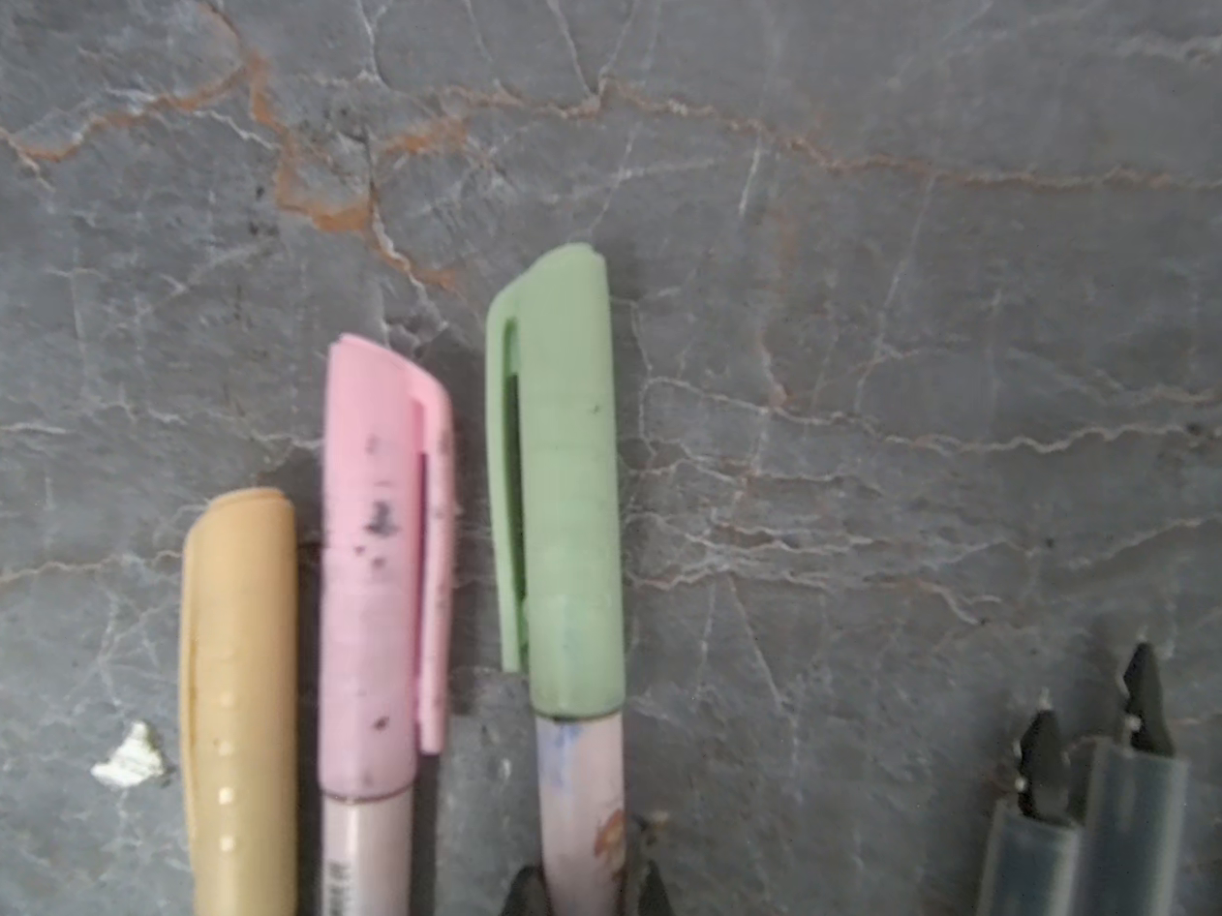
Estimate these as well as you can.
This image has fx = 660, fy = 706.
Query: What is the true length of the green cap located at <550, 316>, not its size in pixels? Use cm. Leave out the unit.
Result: 5.8
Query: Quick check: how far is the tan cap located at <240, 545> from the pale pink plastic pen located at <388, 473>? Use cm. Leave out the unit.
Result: 2.2
